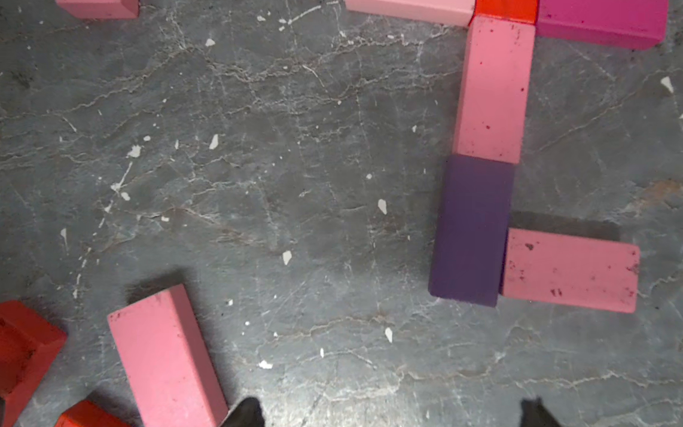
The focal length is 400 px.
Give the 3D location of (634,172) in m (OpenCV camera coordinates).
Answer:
(0.144, -0.019, 0.178)

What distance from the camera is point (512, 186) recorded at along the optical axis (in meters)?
0.171

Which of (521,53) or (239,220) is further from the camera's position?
(239,220)

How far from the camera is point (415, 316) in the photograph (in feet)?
0.625

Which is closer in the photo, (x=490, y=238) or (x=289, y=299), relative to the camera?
(x=490, y=238)

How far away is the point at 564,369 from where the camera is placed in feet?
0.602

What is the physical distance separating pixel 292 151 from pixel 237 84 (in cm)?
4.0

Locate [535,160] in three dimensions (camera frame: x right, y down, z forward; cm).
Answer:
(9.5, -2.4, 18.4)

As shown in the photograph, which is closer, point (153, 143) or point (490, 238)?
point (490, 238)

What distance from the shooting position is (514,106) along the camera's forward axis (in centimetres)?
17.0

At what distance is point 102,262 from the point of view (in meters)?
0.207

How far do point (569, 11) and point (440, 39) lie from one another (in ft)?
0.197

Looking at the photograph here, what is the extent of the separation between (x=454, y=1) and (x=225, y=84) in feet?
0.374

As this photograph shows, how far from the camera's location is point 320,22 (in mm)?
195

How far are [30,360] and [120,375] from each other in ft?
0.112

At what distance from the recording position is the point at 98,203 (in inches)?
8.17

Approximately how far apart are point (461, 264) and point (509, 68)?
0.280 ft

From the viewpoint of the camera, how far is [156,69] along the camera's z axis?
205 mm

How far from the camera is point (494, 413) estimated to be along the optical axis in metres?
0.187

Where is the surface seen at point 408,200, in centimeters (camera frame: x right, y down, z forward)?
(3.3, -0.6, 19.1)

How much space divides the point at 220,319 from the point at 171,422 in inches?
1.66
